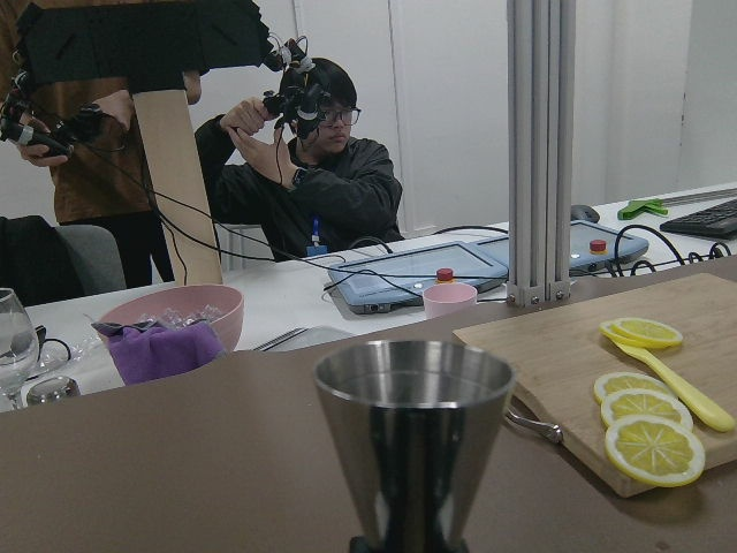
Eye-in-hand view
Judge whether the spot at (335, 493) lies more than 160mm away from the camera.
yep
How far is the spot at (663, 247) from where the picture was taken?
1088mm
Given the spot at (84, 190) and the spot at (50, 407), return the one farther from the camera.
the spot at (84, 190)
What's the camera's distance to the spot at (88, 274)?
1243mm
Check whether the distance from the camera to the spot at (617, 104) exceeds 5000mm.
nope
